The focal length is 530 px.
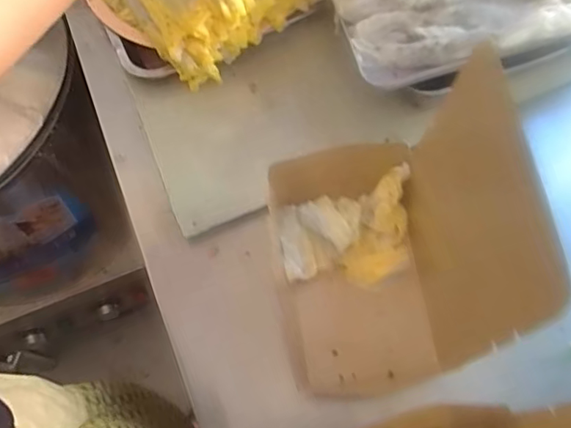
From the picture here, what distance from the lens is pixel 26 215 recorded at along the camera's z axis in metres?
0.746

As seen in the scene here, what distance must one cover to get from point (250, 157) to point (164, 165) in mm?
96

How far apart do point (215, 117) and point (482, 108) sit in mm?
283

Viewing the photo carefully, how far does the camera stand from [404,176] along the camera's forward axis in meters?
0.513

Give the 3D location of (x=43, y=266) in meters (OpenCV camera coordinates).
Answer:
(-0.390, 0.086, 0.870)

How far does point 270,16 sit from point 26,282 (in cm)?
59.4

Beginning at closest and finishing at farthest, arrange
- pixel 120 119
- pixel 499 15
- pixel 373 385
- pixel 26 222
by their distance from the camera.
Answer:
pixel 373 385 < pixel 499 15 < pixel 120 119 < pixel 26 222

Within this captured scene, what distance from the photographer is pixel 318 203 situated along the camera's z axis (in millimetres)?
539

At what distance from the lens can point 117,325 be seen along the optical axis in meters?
1.276

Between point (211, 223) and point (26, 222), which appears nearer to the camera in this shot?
point (211, 223)

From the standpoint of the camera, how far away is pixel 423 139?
520 mm

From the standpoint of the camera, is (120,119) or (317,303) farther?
(120,119)

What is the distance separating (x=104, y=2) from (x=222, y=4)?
17.7 centimetres

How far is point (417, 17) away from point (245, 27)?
183mm

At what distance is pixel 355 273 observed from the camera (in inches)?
20.29

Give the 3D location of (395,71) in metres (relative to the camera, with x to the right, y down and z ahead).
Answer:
(0.110, -0.140, 0.539)

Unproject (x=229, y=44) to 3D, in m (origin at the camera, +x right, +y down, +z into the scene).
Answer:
(-0.060, -0.182, 0.597)

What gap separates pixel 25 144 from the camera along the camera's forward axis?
69.3 centimetres

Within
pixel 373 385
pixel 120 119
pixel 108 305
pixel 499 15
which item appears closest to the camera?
pixel 373 385

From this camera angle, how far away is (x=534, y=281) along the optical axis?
48.5cm

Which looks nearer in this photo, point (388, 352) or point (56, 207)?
point (388, 352)

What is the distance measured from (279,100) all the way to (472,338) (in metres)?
0.323

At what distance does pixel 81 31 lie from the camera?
675mm
